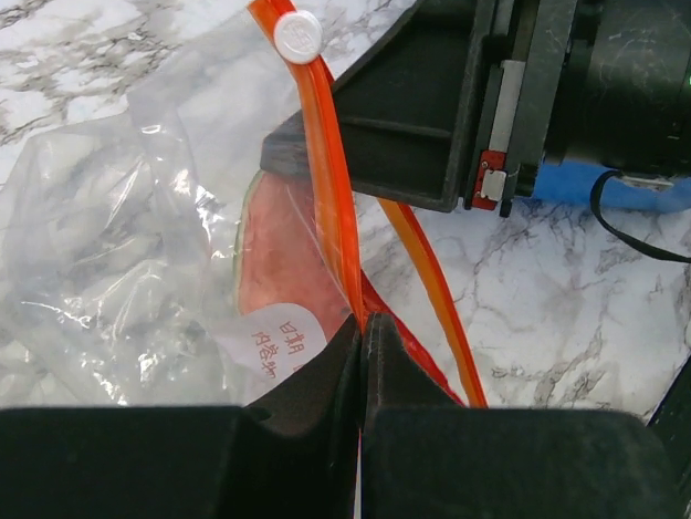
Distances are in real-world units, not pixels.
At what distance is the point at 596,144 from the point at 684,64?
3.1cm

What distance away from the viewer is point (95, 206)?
380 millimetres

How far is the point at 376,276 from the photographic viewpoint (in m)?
0.40

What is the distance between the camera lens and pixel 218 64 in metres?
0.45

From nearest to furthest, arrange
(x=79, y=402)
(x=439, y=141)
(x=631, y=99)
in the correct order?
1. (x=631, y=99)
2. (x=439, y=141)
3. (x=79, y=402)

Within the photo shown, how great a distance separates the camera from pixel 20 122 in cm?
39.8

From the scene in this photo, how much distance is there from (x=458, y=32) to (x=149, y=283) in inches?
11.52

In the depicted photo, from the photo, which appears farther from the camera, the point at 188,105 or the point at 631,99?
the point at 188,105

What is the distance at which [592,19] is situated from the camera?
0.14m

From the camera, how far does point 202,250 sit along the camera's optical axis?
0.38 metres

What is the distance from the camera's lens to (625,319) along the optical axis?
41.8cm

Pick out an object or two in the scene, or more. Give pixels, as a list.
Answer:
- flat red food slice [282,247]
- orange-red zipper [332,193]

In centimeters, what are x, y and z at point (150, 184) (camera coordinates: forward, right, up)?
(39.3, -15.2, 5.9)

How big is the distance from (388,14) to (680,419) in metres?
0.49

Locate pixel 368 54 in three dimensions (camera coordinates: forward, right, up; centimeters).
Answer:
(16.2, 0.8, 6.9)

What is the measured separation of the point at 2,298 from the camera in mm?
345

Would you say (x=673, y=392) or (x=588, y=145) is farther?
(x=673, y=392)

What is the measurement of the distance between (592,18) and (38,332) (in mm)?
367
